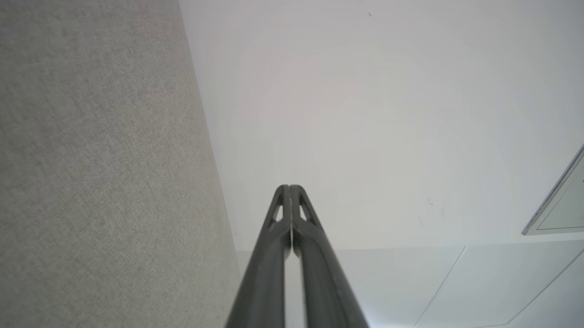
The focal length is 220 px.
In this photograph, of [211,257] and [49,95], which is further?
[211,257]

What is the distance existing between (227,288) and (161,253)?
0.300 m

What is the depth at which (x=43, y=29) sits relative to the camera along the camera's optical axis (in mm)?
127

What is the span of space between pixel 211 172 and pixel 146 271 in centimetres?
20.2

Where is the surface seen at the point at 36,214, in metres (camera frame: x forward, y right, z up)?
(0.124, -0.147, -0.034)

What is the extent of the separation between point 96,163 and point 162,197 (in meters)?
0.087

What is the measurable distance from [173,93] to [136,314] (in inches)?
9.31

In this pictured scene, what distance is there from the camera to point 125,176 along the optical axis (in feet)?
0.628

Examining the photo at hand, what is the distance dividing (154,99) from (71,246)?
0.151 metres

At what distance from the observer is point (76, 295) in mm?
146

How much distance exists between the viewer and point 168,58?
27.0 cm

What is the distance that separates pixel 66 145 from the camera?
142 mm

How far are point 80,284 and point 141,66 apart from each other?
7.50 inches

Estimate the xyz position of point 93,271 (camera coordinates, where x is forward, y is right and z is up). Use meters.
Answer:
(0.159, -0.144, -0.085)

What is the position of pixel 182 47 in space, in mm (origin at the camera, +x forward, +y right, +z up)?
(311, -148, 151)

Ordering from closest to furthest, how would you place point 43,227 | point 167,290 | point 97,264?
point 43,227 → point 97,264 → point 167,290

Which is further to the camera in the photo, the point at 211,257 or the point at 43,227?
the point at 211,257

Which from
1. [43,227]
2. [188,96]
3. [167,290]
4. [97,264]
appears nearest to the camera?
[43,227]

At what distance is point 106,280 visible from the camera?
170mm

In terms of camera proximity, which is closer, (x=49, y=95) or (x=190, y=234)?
(x=49, y=95)

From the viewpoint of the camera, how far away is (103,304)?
0.547 feet

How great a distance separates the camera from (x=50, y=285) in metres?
0.130

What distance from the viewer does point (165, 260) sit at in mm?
244
